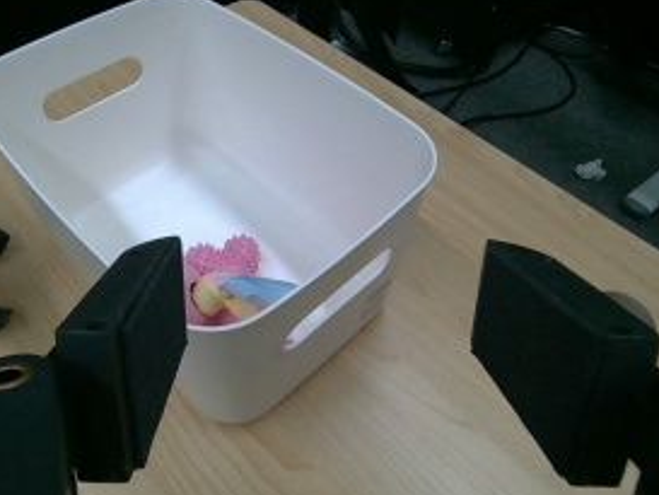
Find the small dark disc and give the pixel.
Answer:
[628,305]

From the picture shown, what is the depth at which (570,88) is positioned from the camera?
1.679 meters

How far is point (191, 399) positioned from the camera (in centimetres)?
32.1

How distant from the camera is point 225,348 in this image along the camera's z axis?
230mm

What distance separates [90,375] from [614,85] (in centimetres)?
193.8

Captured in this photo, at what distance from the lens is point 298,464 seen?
32.6cm

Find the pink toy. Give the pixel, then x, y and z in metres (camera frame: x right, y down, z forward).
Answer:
[218, 278], at (-0.075, 0.021, 0.350)

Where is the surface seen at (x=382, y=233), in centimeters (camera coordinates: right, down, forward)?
(2.6, -0.7, 26.3)

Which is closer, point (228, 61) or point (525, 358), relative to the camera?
point (525, 358)

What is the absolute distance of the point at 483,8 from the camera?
1.605m

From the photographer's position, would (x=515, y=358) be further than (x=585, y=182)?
No

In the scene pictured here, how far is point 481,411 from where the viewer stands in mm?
356

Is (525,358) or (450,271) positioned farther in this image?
(450,271)

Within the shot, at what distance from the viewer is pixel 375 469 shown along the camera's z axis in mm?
328

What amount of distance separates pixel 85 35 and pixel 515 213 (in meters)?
0.366

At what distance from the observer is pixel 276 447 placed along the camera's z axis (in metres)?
0.331

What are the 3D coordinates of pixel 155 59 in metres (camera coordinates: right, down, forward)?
(-0.137, -0.148, 0.404)

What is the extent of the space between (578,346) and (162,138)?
0.437m

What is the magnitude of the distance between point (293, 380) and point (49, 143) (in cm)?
25.1
